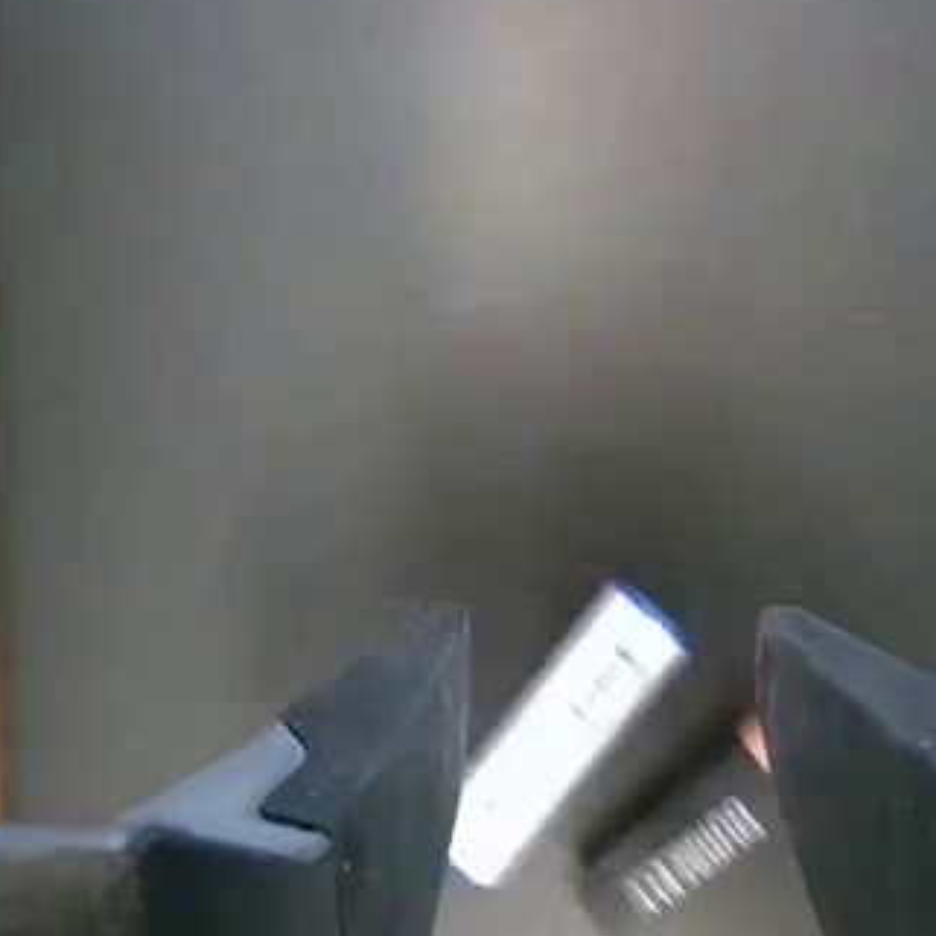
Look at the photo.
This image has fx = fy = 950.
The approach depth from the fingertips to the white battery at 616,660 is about 21 millimetres.
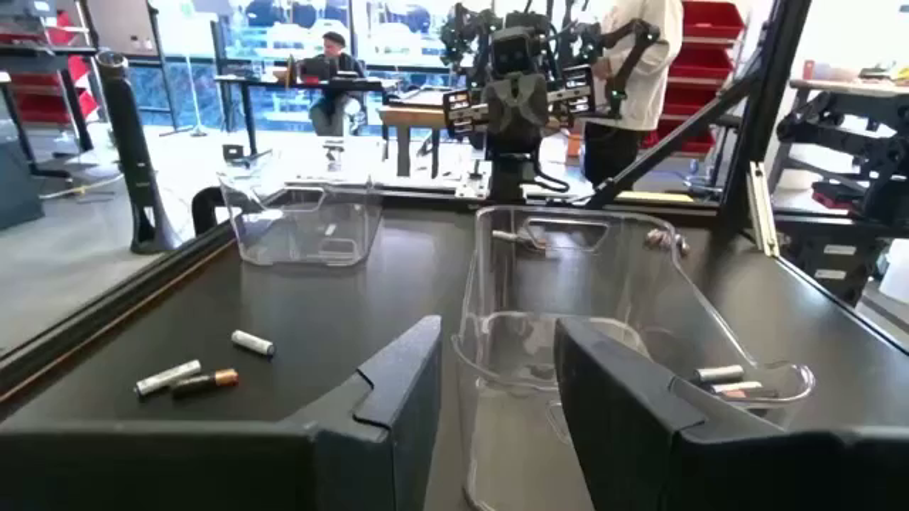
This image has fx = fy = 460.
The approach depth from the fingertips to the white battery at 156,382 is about 181 millimetres.
